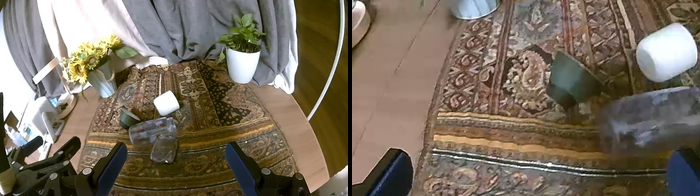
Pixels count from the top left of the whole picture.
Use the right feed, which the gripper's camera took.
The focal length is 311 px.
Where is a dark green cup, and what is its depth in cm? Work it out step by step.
Location: (572, 79)
Endpoints: (550, 67), (587, 100)
Apparent size = √((587 − 550)² + (100 − 67)²) = 50 px
True size ≈ 6.1 cm
Distance = focal length × true size / apparent size = 311 × 6.1 / 50 = 37.9 cm
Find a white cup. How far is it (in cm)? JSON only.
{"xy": [666, 52], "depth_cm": 37.3}
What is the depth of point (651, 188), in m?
0.302
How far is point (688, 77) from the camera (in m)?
0.408
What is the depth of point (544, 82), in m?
0.427
